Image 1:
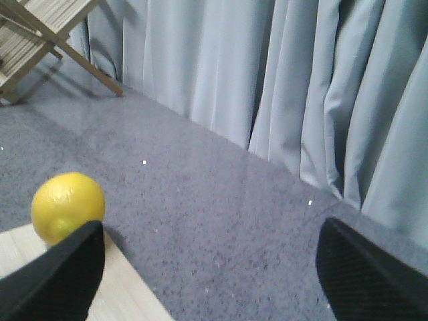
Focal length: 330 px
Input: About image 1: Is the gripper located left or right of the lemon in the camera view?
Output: right
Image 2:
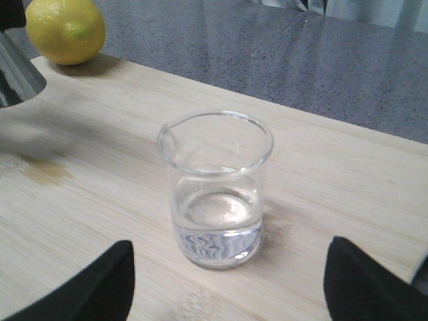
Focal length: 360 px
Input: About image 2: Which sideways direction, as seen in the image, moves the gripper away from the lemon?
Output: right
